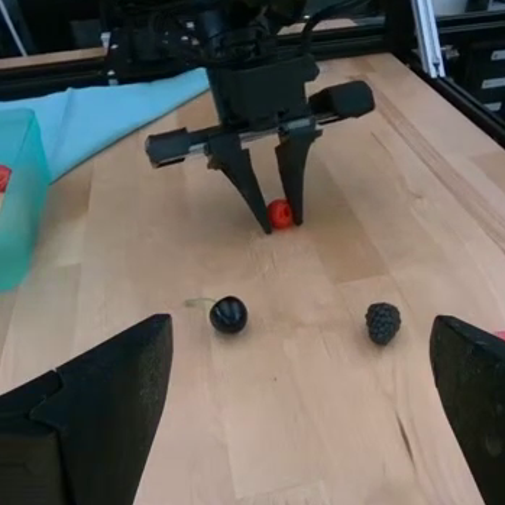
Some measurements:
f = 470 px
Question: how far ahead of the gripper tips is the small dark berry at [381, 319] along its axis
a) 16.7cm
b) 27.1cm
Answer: a

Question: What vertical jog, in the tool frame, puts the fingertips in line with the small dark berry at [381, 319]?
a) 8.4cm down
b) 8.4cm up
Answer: a

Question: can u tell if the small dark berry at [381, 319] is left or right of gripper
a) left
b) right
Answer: b

